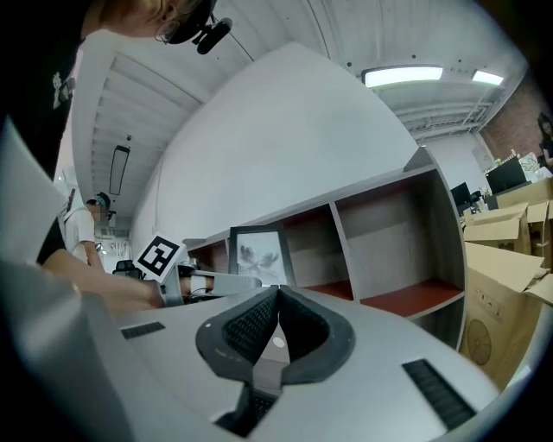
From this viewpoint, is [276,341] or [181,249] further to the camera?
[276,341]

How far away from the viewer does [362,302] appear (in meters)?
0.286

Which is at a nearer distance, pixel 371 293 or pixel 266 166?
pixel 371 293

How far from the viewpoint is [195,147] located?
83.6cm

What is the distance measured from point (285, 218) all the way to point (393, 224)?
30.5cm

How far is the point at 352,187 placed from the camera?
0.353 m

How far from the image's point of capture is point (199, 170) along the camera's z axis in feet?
2.463

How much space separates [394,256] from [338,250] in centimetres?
16.4

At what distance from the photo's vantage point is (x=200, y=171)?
0.744 m

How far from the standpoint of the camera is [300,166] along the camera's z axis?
444mm

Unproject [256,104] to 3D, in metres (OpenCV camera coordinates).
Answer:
(-0.126, -0.665, 0.595)

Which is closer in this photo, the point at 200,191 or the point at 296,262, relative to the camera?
the point at 296,262

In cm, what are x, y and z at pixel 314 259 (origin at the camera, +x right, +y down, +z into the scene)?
(11.3, 11.8, 38.3)

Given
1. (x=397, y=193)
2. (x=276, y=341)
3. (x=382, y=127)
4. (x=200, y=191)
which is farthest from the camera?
(x=200, y=191)

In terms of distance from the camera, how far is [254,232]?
0.842ft

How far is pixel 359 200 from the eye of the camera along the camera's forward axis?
0.299m

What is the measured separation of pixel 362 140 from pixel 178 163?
1.362 meters

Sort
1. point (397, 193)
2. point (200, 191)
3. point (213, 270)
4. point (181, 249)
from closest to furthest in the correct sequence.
point (181, 249) < point (397, 193) < point (213, 270) < point (200, 191)

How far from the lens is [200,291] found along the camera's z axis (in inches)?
5.97

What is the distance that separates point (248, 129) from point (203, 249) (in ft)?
2.061

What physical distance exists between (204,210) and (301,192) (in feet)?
1.779

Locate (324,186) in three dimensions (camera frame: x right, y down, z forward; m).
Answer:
(0.149, -0.110, 0.399)

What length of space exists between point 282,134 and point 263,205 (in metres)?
0.316
